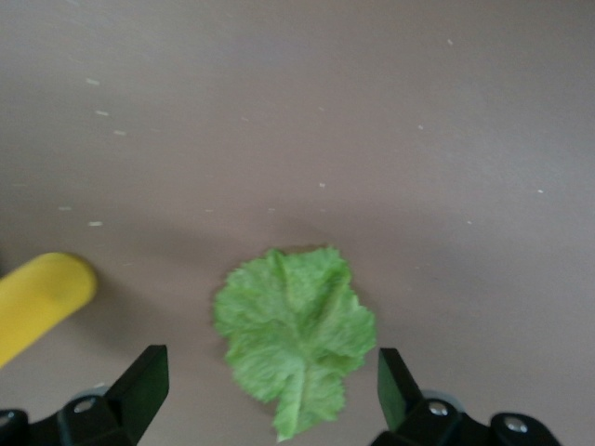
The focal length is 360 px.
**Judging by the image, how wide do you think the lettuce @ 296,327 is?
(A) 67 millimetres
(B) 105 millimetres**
(B)

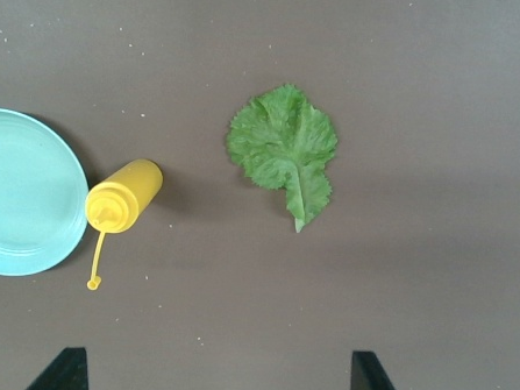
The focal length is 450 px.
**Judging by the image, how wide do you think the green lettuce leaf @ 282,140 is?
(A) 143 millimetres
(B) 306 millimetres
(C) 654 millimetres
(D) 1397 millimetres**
(A)

